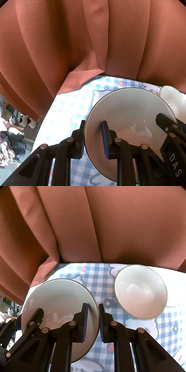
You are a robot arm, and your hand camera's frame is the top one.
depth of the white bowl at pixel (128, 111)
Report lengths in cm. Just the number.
12.6
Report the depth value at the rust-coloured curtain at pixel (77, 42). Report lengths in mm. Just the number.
268
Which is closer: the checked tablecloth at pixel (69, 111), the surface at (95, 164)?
surface at (95, 164)
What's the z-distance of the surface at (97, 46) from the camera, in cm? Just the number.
18.3
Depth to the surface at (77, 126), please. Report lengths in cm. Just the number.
20.6
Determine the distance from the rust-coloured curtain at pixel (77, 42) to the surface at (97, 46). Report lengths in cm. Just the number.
12.6
